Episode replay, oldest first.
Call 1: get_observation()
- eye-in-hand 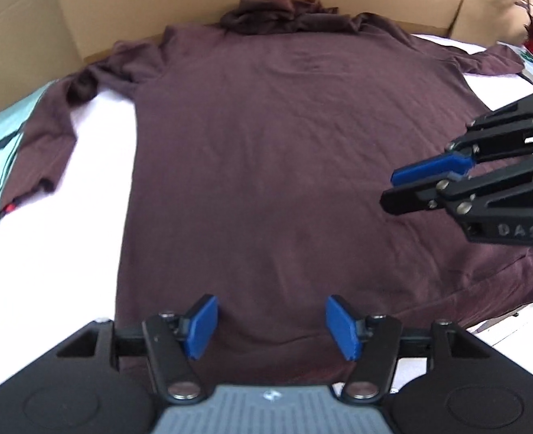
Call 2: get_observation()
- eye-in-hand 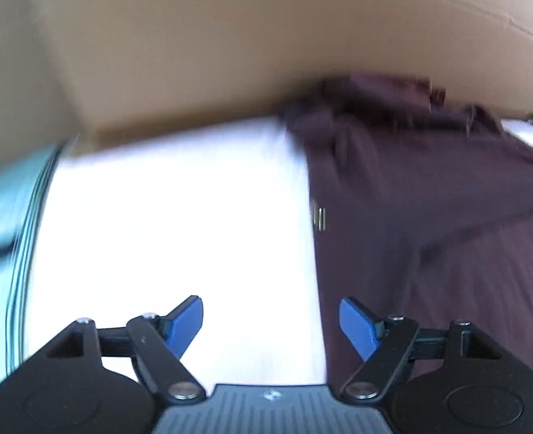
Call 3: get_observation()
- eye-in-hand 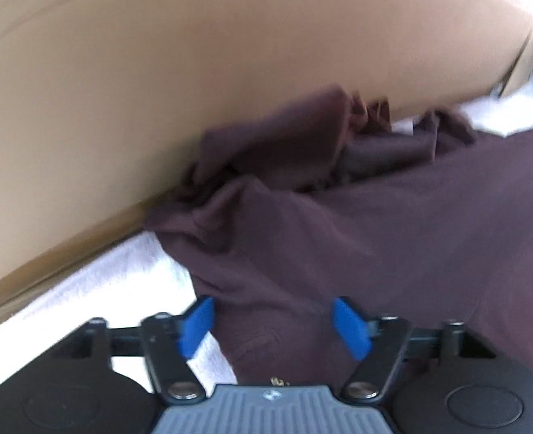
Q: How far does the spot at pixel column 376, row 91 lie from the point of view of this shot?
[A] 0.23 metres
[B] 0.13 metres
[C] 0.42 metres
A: A
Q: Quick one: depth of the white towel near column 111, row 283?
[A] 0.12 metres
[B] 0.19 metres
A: B
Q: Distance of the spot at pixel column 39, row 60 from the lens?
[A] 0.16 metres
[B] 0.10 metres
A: B
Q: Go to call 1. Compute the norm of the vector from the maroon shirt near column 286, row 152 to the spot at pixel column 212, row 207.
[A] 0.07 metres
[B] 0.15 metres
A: A
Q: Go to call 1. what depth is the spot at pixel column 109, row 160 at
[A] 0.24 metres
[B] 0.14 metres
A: A
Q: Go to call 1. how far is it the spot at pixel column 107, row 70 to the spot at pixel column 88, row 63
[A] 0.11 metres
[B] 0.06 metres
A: A
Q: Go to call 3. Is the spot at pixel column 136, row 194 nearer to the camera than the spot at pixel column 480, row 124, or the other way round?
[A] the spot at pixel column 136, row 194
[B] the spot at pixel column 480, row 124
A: A
